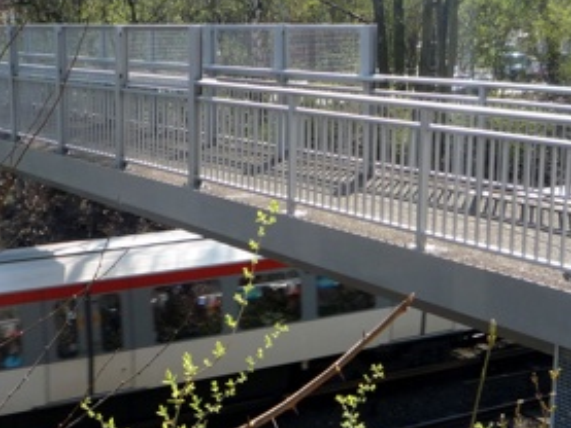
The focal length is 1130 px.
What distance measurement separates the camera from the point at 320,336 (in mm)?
14405

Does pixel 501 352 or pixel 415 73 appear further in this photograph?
pixel 415 73

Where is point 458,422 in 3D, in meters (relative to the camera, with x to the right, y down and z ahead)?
(2.11, 2.56, 13.90)

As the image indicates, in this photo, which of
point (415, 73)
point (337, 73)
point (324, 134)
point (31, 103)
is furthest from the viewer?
point (415, 73)

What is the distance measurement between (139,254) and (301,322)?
222cm

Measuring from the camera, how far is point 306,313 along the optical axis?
46.8ft

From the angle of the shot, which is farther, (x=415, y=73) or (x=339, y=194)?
(x=415, y=73)

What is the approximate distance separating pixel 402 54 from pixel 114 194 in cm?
1216

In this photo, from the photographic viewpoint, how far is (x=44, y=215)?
80.3 feet

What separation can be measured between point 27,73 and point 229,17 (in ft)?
41.9

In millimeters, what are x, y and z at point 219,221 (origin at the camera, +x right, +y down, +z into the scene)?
(-576, 63, 9788)

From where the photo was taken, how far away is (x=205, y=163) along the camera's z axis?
33.5 feet

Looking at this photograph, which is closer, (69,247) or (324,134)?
(324,134)

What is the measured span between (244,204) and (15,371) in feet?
15.9

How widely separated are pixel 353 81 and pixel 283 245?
2746mm

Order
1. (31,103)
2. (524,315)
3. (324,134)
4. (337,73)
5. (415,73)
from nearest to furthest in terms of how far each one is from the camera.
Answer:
(524,315), (324,134), (337,73), (31,103), (415,73)

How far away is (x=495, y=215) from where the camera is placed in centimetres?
811

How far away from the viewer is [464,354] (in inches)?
626

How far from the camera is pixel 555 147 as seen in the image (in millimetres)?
6974

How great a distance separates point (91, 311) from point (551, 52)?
16605 millimetres

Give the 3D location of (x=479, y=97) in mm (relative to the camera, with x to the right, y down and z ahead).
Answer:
(1697, -1023, 10012)

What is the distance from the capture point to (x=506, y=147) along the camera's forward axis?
23.6ft

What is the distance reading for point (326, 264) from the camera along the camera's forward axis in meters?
8.56
